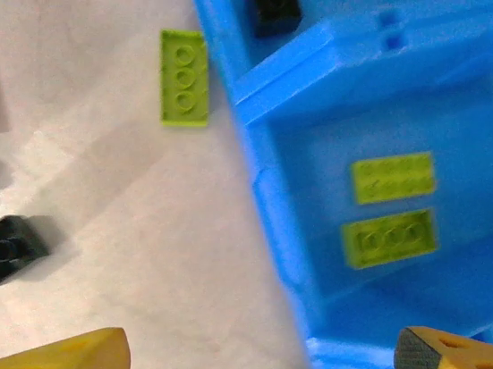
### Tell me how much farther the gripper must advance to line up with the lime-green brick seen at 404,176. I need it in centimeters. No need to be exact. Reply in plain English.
The approach depth from the fingertips to the lime-green brick seen at 404,176 is about 18 cm.

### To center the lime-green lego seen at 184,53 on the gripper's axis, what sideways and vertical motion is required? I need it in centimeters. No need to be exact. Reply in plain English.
To line the gripper up with the lime-green lego seen at 184,53 in its own frame, it should move 5 cm to the left and 7 cm up.

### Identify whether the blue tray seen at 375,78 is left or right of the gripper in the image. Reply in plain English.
The lateral correction needed for the blue tray seen at 375,78 is to the right.

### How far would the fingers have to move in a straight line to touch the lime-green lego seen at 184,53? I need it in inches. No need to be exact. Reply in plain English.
The lime-green lego seen at 184,53 lies roughly 8 in from the fingertips.

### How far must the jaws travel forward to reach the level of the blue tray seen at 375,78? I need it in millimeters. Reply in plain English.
Looking down the gripper's axis, the fingertips are behind the blue tray seen at 375,78 by 132 mm.

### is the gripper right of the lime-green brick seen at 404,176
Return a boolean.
False

